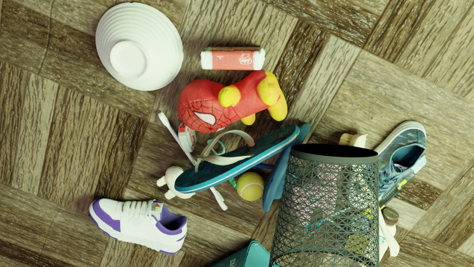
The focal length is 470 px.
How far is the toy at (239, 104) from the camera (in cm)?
92.3
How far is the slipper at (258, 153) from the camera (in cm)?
93.9
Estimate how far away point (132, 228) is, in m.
1.082
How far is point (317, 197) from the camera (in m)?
0.991
